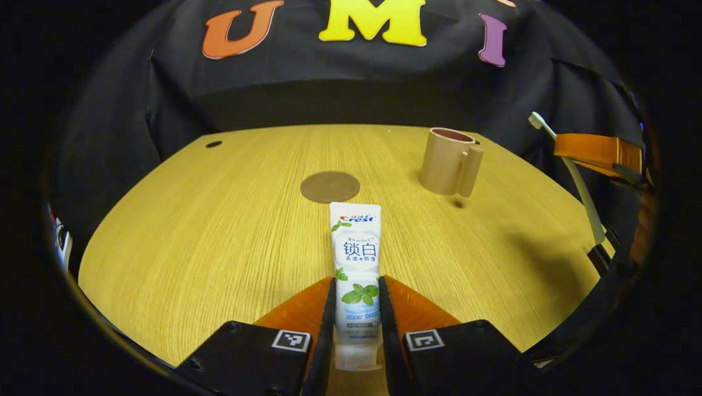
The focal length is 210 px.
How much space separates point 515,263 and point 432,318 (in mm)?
204

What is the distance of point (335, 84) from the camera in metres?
0.54

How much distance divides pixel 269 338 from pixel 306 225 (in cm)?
18.7

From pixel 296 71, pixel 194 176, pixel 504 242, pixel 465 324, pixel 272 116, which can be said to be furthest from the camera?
pixel 272 116

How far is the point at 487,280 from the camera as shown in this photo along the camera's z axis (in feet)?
0.57

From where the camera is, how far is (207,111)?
0.51m

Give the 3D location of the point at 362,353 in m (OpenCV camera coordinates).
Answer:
(0.006, 0.111, 0.094)

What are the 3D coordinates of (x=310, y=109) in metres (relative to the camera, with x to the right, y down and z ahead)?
(-0.128, -0.315, 0.581)

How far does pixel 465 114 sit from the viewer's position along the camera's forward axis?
62.4 centimetres

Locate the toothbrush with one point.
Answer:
[571, 167]

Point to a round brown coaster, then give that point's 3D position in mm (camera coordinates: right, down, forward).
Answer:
(330, 186), at (-32, -20, 318)

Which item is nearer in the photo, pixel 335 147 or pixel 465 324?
pixel 465 324

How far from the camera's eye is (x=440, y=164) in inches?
11.39

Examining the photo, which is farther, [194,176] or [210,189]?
[194,176]

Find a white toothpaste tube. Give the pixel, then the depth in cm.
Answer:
(355,252), 13.0 cm

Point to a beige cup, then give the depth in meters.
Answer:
[444, 161], 0.284 meters

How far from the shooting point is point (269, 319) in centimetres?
8.2

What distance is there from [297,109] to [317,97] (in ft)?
0.24

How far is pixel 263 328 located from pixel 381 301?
0.07 meters

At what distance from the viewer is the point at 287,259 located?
198 mm

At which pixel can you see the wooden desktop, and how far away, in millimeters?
(207,232), 214 millimeters

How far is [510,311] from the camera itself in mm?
135
